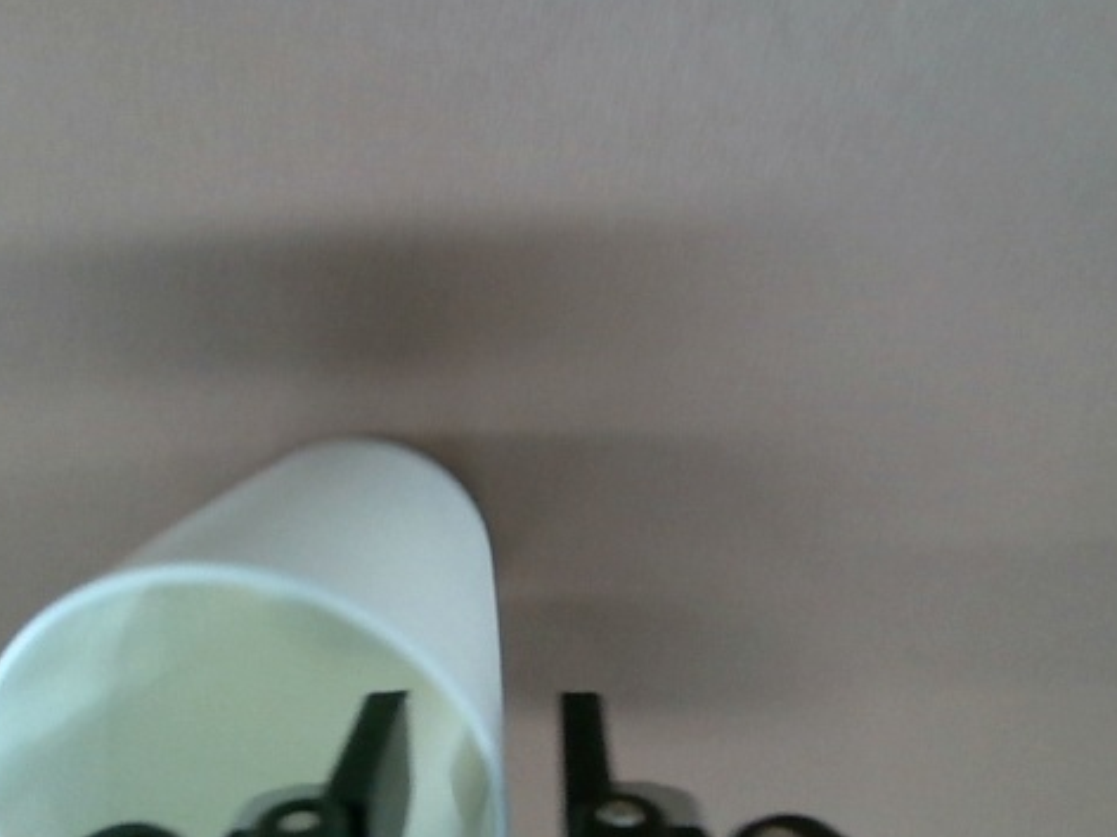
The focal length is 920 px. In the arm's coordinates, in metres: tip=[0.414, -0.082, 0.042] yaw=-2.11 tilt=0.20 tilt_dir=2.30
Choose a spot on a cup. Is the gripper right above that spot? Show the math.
Cup: pixel (313, 573)
Going straight down, the gripper lands at: (482, 741)
Gap right in the image ≈ -0.020 m
Gap up in the image ≈ 0.047 m
Image right, in the arm's axes = (cos(yaw), sin(yaw)) = (cos(-2.11), sin(-2.11)) = (-0.513, -0.858)
Image up, in the arm's axes = (-sin(yaw), cos(yaw)) = (0.858, -0.513)
Move = gap right × image right + gap up × image up = -0.020 × (-0.513, -0.858) + 0.047 × (0.858, -0.513) = (0.051, -0.007) m
New position = tip + move = (0.414, -0.082) + (0.051, -0.007) = (0.465, -0.089) m
Length of the move = √(0.051² + (-0.007)²) = 0.051 m
Lined up (within 0.02 m)? 0.051 ≥ 0.02, so no
